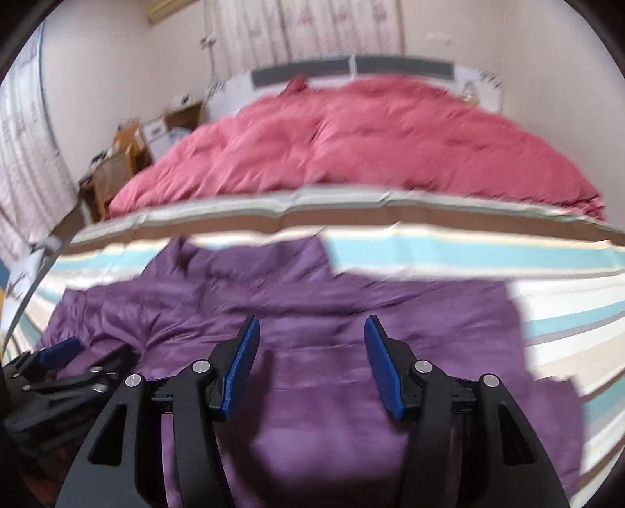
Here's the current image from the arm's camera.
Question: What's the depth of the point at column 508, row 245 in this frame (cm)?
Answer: 21.2 cm

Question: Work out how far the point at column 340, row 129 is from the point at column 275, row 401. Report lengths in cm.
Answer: 64.1 cm

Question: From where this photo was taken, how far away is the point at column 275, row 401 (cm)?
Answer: 10.2 cm

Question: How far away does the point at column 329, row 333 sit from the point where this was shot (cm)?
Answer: 13.8 cm

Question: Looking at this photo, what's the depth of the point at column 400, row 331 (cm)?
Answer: 13.3 cm

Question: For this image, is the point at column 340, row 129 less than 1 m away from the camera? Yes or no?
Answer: yes

